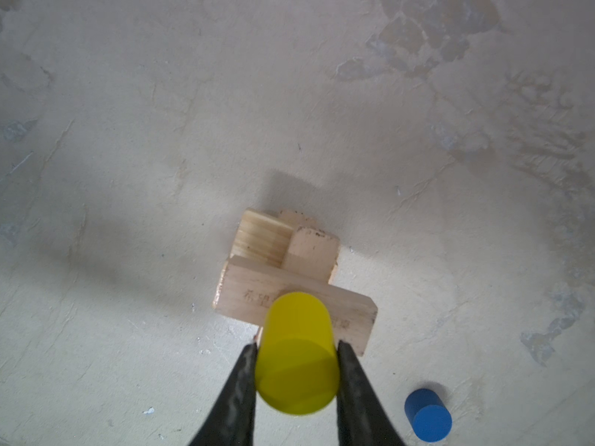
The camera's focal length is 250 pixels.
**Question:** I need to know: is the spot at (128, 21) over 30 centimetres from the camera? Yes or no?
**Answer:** No

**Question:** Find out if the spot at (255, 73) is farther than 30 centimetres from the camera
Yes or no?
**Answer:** No

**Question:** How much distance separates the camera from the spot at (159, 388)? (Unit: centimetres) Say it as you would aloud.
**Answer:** Twenty centimetres

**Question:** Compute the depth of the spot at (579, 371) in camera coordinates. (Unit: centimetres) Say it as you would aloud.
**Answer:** Twenty centimetres

